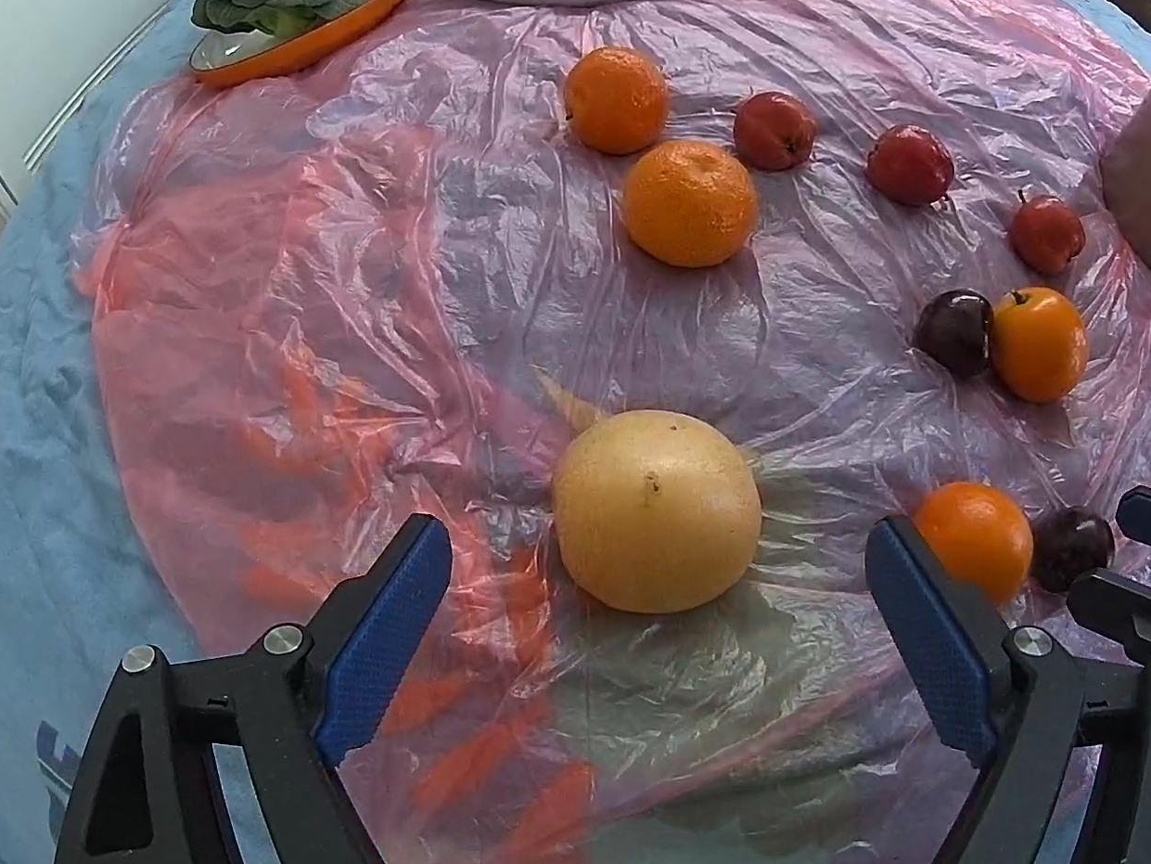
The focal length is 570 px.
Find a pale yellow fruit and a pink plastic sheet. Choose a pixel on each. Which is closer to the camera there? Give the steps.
Pale yellow fruit: pixel (658, 510), depth ≈ 11.7 cm
Pink plastic sheet: pixel (349, 277), depth ≈ 16.4 cm
Comparison: 11.7 < 16.4
Answer: pale yellow fruit
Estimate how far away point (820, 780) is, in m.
0.109
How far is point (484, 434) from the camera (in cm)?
15.0
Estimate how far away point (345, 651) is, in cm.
6.7
